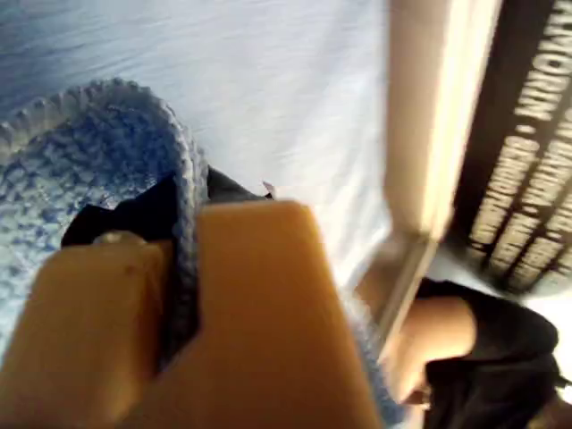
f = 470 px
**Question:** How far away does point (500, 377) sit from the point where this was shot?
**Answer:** About 0.841 meters.

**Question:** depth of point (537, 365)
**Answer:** About 0.846 meters.

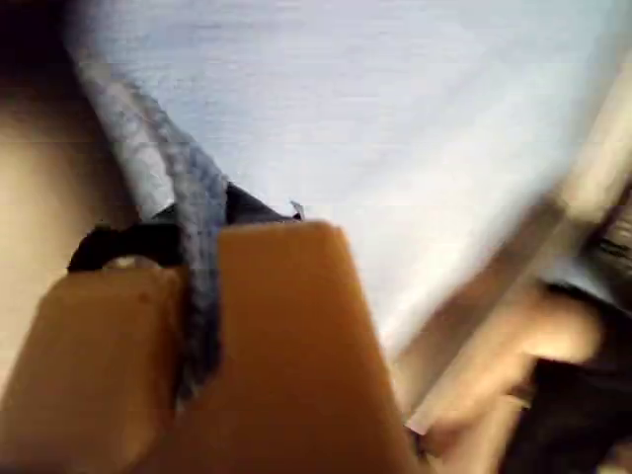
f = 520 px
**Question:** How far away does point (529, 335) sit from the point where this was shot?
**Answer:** About 0.796 meters.

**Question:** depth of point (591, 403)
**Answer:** About 0.871 meters.

